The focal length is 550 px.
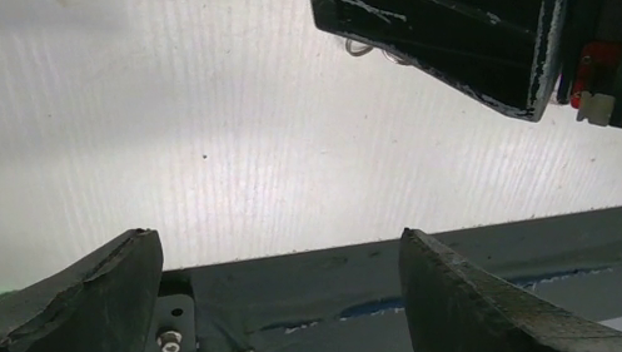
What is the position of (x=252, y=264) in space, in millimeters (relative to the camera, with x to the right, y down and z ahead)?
(-32, 48, 291)

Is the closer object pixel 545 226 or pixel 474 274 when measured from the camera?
pixel 474 274

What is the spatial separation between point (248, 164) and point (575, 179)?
0.204 metres

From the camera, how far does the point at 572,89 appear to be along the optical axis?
0.417 feet

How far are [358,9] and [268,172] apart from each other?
11.4cm

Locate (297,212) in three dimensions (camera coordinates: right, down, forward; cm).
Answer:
(-0.7, 1.9, 27.9)

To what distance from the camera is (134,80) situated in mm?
211

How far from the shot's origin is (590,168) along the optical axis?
0.332 meters

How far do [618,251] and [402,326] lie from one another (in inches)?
6.57

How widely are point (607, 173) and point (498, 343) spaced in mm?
300

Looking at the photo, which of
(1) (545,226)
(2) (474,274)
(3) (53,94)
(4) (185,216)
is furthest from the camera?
(1) (545,226)

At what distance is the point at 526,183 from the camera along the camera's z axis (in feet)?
1.054

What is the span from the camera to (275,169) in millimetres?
258

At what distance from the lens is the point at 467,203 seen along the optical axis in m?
0.317

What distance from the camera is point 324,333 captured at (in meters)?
0.348

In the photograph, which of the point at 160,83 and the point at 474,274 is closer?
the point at 474,274

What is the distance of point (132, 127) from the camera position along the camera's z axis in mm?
222

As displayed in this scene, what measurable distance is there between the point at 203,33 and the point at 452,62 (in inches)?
4.02

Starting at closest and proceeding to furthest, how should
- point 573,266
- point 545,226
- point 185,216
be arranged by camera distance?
point 185,216
point 545,226
point 573,266

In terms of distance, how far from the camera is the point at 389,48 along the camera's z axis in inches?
6.43

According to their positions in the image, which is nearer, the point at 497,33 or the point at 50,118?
the point at 497,33

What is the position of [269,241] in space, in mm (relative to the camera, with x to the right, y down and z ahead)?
(-22, 34, 285)

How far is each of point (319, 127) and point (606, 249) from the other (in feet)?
0.845
